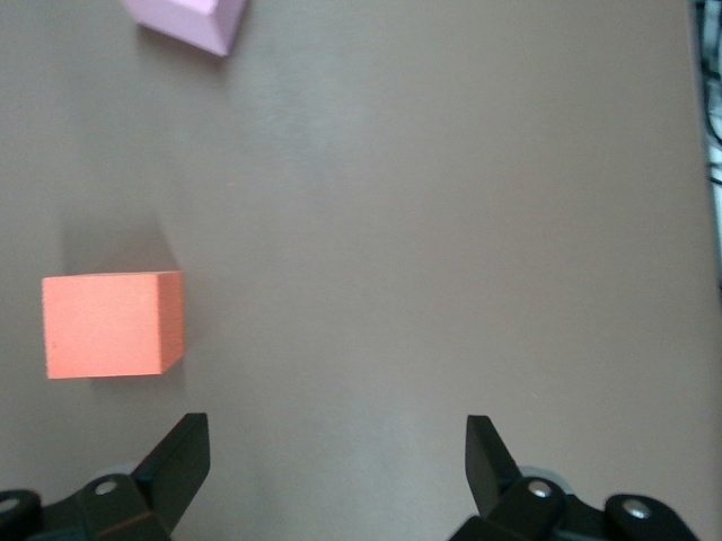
depth of point (661, 481) (millimeters) = 391
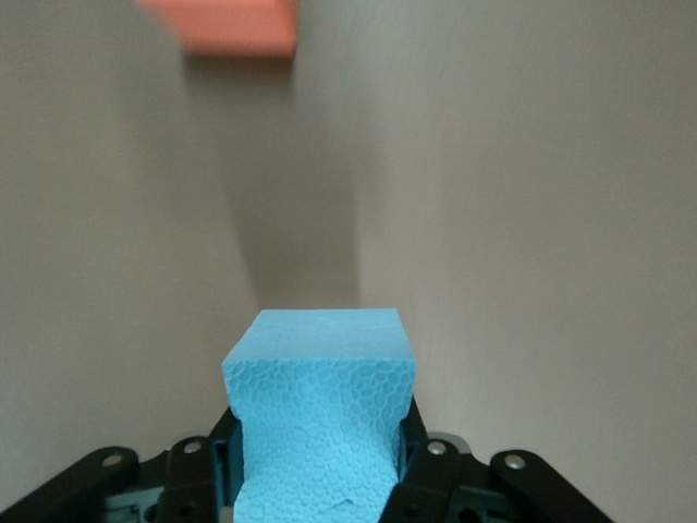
depth of point (263, 36) (millimeters) = 224
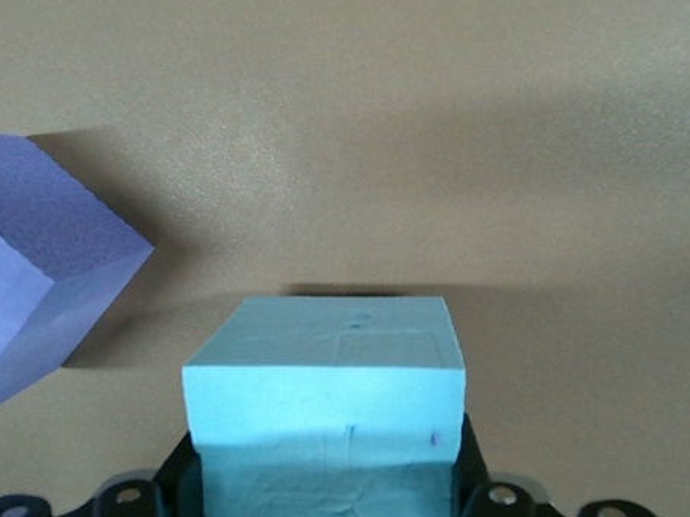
depth of point (109, 321) (millimeters) = 213
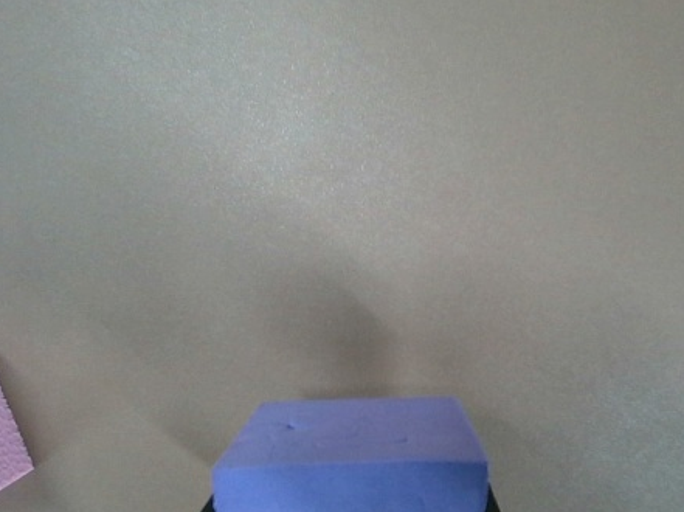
depth of point (199, 477) (millimeters) = 230
